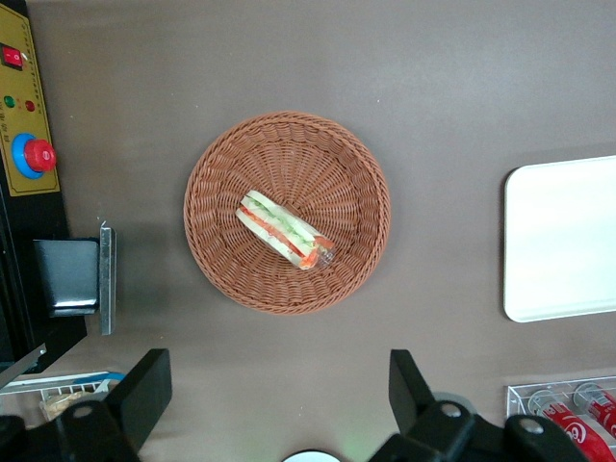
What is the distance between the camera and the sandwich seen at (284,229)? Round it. 49 cm.
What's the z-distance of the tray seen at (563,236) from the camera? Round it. I'd estimate 61 cm.
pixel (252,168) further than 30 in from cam no
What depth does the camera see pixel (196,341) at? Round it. Somewhere near 63 cm.
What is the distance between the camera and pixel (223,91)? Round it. Estimated at 54 cm.
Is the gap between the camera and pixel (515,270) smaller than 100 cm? yes
